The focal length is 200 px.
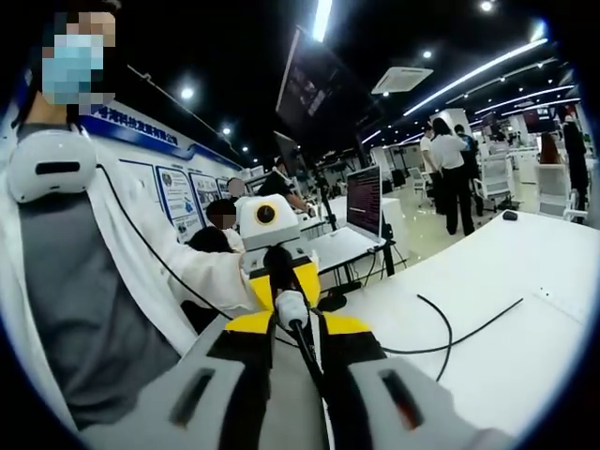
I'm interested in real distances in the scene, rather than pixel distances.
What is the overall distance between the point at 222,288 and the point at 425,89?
5.21 m

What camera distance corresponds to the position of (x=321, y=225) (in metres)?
1.46

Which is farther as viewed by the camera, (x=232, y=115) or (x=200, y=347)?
(x=232, y=115)

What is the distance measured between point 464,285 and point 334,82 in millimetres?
685

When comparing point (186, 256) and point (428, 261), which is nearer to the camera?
point (186, 256)

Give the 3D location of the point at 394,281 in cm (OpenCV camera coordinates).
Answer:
(32.0, 19.0, 60.1)

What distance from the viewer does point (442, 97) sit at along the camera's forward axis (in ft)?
11.34

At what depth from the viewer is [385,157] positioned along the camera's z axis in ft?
17.02

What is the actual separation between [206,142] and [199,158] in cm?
57.8

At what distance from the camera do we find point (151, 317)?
0.19 meters

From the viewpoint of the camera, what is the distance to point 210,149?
10.812 feet

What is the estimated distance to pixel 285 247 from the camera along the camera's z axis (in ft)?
0.80

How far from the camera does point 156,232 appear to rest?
311mm

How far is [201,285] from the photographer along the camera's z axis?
0.32 m

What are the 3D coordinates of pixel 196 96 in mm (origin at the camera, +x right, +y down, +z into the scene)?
(-1488, -1864, 2086)

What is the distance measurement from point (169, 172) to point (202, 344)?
2.36m

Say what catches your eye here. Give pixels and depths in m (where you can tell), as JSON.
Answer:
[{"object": "table", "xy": [469, 328]}, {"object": "black cable", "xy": [307, 352]}, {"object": "gland", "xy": [292, 306], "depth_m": 0.125}]

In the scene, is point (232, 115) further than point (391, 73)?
Yes
